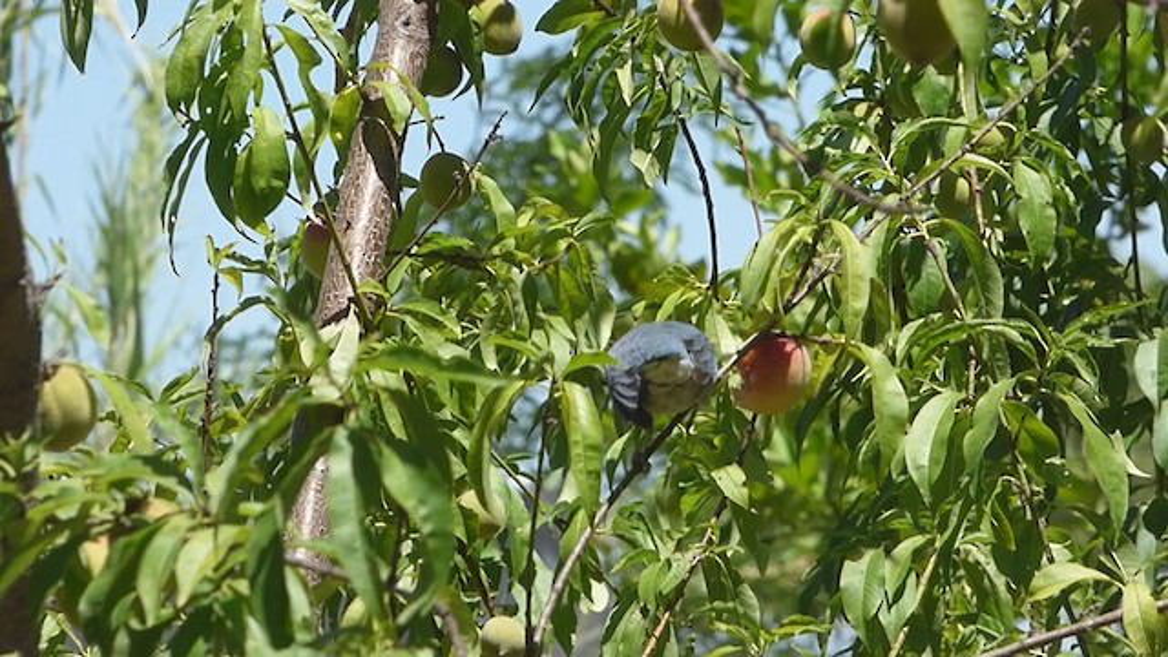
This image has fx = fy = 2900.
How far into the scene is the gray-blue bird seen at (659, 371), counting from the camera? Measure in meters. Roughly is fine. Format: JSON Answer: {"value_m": 1.9}
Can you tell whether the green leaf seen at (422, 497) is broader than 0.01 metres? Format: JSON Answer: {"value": true}
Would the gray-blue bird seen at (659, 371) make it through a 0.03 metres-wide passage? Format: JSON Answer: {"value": false}
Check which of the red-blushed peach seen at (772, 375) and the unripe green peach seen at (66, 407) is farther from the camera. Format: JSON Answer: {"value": "red-blushed peach"}
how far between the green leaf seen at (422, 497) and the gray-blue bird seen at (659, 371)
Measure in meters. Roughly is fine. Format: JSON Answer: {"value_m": 0.4}
